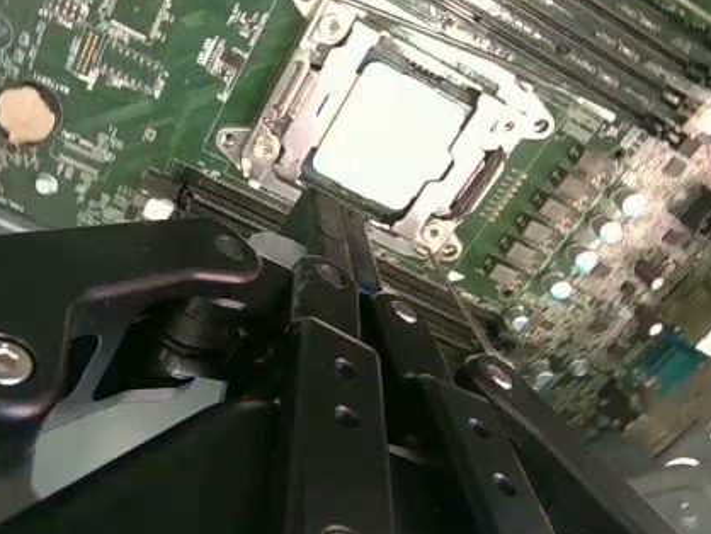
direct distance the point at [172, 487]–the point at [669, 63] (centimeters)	23
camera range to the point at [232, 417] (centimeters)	8
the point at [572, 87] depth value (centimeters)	24
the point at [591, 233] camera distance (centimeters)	27
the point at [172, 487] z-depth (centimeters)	7
